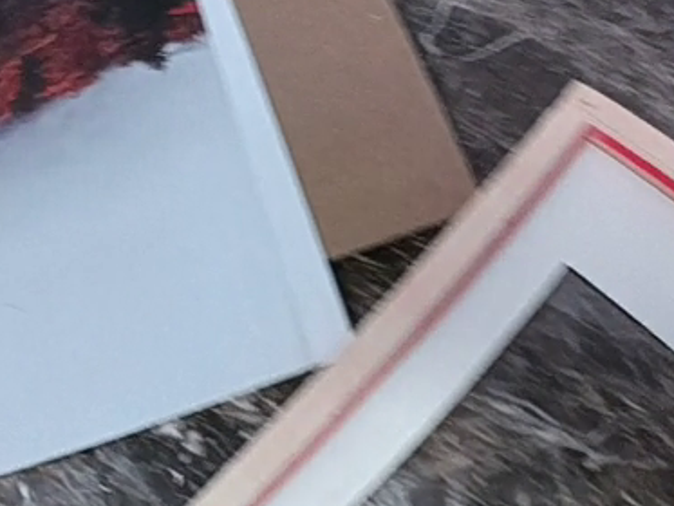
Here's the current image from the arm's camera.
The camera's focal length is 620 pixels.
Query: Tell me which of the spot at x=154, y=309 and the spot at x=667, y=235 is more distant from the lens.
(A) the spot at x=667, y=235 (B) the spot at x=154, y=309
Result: B
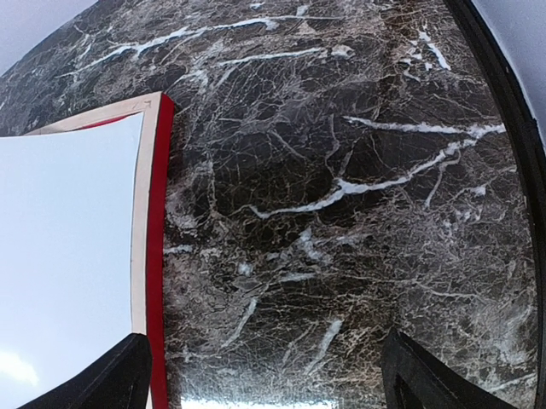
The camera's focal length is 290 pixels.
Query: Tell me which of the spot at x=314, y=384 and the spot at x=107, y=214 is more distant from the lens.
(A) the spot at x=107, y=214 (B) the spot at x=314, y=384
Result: A
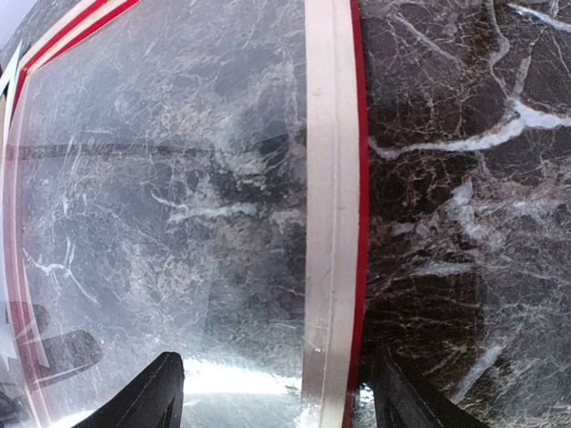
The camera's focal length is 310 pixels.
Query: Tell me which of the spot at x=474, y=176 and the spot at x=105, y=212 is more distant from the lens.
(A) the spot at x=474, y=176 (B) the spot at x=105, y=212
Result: B
